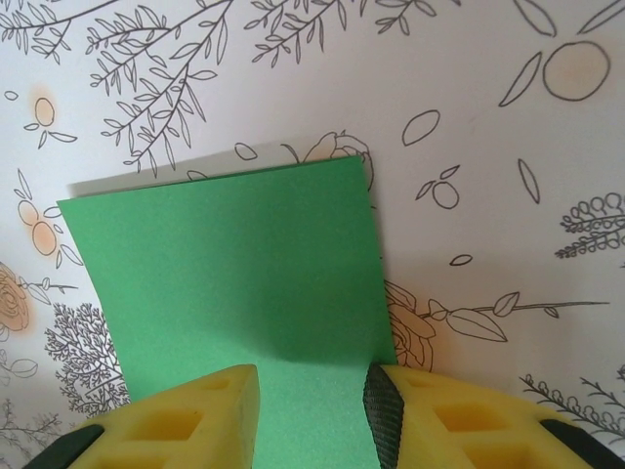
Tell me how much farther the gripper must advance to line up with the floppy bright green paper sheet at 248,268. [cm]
Around 1.4cm forward.
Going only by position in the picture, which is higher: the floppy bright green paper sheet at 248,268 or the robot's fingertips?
In the picture, the floppy bright green paper sheet at 248,268 appears higher than the robot's fingertips.
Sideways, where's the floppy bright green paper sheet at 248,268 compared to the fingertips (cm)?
Looks like 1.8cm to the left.
